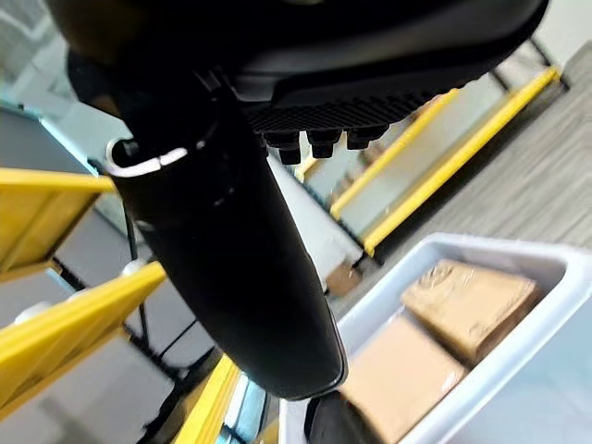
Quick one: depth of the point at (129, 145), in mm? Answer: About 51 millimetres.
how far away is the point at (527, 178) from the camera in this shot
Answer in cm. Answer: About 141.4 centimetres.
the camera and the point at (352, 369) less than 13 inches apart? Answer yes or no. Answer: No.
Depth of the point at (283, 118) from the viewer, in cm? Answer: About 6.6 centimetres.
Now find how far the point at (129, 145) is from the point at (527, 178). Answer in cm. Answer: About 184.1 centimetres.
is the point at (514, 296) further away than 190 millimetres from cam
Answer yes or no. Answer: Yes.
